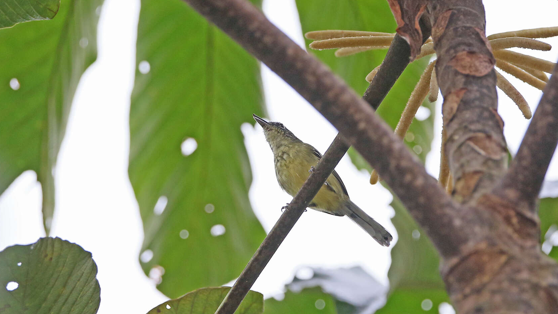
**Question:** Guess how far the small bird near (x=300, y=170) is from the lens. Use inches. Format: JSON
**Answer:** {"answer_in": 21.6}

